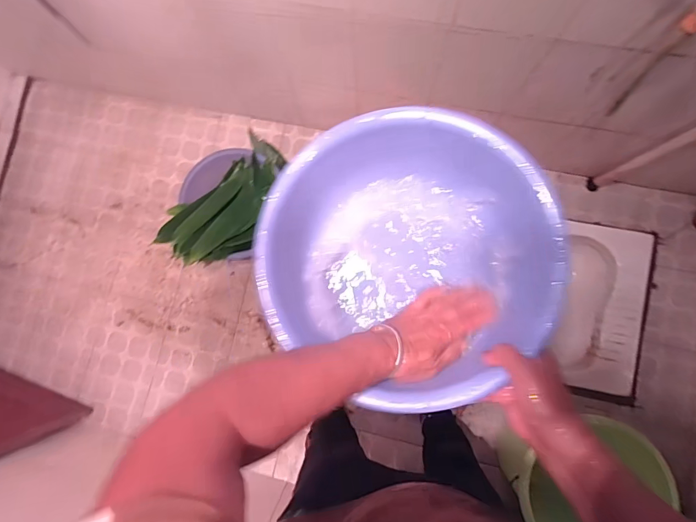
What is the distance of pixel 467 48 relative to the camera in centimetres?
83.8

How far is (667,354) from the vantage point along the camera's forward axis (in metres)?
1.224

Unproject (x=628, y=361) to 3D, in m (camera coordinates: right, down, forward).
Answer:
(0.843, 0.301, 1.235)

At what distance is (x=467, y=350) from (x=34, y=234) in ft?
5.334

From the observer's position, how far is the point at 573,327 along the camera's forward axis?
51.06 inches

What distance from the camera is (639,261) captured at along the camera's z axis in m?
1.249

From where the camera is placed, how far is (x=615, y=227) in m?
1.257

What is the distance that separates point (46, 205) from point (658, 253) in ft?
6.878

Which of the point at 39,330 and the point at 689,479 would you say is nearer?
the point at 689,479

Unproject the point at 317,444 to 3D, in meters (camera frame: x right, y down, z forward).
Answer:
(-0.069, 0.395, 0.845)

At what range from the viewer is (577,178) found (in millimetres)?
1266

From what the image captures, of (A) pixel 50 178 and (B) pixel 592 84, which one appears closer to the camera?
(B) pixel 592 84

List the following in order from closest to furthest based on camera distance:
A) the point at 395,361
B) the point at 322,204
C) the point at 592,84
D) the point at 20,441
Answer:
the point at 395,361 → the point at 322,204 → the point at 592,84 → the point at 20,441

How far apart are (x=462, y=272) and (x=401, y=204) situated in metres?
0.123

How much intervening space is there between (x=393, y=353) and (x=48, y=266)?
4.967 feet

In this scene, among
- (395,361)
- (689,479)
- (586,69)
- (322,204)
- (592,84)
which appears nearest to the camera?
(395,361)

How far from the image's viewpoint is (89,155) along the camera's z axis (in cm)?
141.2

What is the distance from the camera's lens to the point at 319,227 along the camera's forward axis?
0.541 metres

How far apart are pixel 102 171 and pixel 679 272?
195.4 centimetres

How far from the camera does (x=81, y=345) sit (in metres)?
1.348

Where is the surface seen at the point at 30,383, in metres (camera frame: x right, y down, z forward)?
(-1.095, 0.421, 1.288)

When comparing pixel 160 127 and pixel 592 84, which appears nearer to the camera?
pixel 592 84

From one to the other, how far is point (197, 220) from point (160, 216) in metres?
0.296
